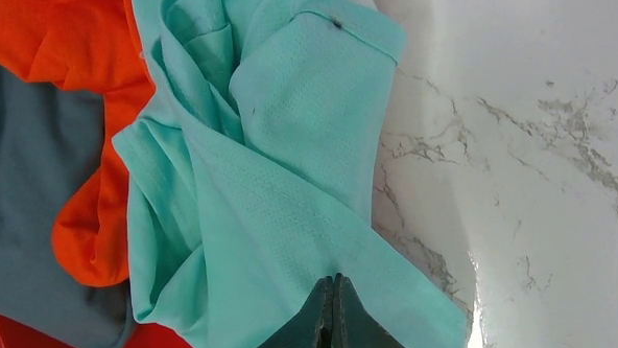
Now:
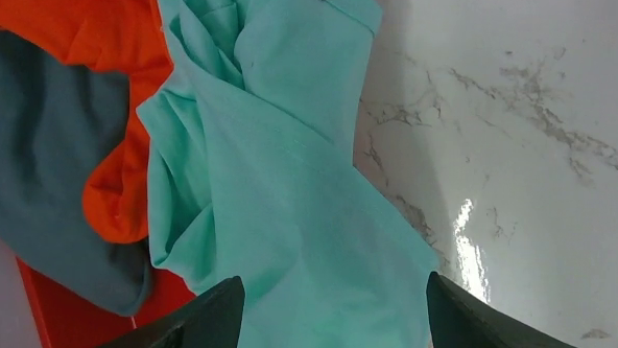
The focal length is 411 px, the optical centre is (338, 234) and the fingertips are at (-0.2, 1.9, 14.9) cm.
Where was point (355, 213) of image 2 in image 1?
[372, 280]
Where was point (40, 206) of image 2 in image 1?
[3, 248]
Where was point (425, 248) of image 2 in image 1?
[451, 307]
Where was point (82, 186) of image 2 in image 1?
[52, 225]
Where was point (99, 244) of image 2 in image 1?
[74, 286]
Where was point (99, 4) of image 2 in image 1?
[65, 13]
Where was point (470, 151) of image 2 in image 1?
[500, 192]
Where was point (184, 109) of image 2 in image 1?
[168, 139]
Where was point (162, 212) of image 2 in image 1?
[145, 259]
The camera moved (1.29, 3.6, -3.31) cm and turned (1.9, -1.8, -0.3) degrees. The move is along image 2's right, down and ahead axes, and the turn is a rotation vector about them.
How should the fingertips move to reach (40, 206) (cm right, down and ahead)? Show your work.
Match in image 1: (3, 248)
Lens distortion: small
Corrected for the turn = (3, 248) rotated by (-1.9, 1.8, 0.3) degrees = (23, 259)
Disparity in y = 259 - 206 = 53 px
Pixels from centre = 259 - 234 = 25 px
Depth = (focal length × move down - pixels from centre × move ahead) / disparity = (411 × 3.6 - 25 × (-3.31)) / 53 = (1479.6 - (-82.75)) / 53 = 1562.35 / 53 = 29.5 cm
Right of the camera ≈ -21.7 cm
Down from the camera ≈ -2.0 cm
Offset = (right, down, depth) - fingertips = (-21.7, -2.0, 29.5) - (-0.2, 1.9, 14.9) = (-21.5, -3.9, 14.6) cm
If I closed now, would that point be between the fingertips? no
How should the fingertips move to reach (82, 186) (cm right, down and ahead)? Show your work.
Match in image 1: (52, 225)
Lens distortion: small
Corrected for the turn = (52, 225) rotated by (-1.9, 1.8, 0.3) degrees = (71, 237)
Disparity in y = 237 - 186 = 51 px
Pixels from centre = 237 - 234 = 3 px
Depth = (focal length × move down - pixels from centre × move ahead) / disparity = (411 × 3.6 - 3 × (-3.31)) / 51 = (1479.6 - (-9.93)) / 51 = 1489.53 / 51 = 29.2 cm
Right of the camera ≈ -18.4 cm
Down from the camera ≈ -3.5 cm
Offset = (right, down, depth) - fingertips = (-18.4, -3.5, 29.2) - (-0.2, 1.9, 14.9) = (-18.2, -5.4, 14.3) cm
If I closed now, would that point be between the fingertips? no
